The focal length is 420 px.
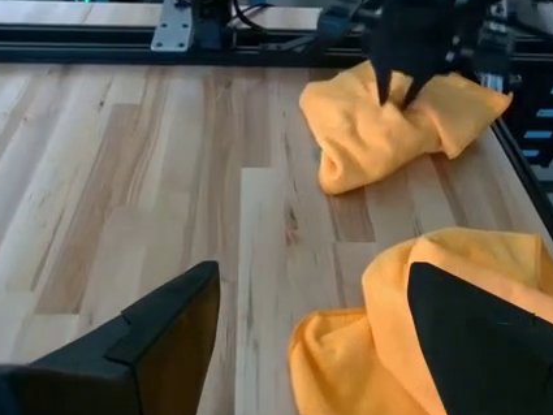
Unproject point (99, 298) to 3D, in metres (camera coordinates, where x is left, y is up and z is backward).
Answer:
(0.152, -0.079, -0.363)

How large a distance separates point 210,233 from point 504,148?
1.210 feet

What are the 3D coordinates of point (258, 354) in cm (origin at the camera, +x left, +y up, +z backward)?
(1.5, -11.8, -33.7)

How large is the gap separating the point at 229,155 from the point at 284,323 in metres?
0.211

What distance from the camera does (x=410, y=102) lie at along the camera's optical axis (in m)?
0.457

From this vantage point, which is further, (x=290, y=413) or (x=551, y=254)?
(x=551, y=254)

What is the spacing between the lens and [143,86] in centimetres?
56.2

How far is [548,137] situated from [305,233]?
1.752 feet

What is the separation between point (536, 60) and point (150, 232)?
1.937ft

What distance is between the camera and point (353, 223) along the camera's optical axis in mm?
426

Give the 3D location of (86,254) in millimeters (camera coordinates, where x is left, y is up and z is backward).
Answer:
(176, -44, -392)

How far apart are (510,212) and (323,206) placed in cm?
20.0

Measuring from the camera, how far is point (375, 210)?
1.438 ft

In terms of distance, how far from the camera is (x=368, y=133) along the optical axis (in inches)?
17.91

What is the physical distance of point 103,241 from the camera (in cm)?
40.1

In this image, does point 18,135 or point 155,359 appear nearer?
point 155,359

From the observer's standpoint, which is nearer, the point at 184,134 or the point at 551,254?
the point at 551,254

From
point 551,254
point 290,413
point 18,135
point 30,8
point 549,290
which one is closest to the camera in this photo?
point 290,413

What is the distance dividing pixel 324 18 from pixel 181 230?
9.90 inches

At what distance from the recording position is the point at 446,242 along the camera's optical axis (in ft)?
1.114

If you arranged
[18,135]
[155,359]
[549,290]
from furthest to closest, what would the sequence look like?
[18,135]
[549,290]
[155,359]

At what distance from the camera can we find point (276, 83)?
0.576 m

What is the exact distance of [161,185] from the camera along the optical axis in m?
0.450
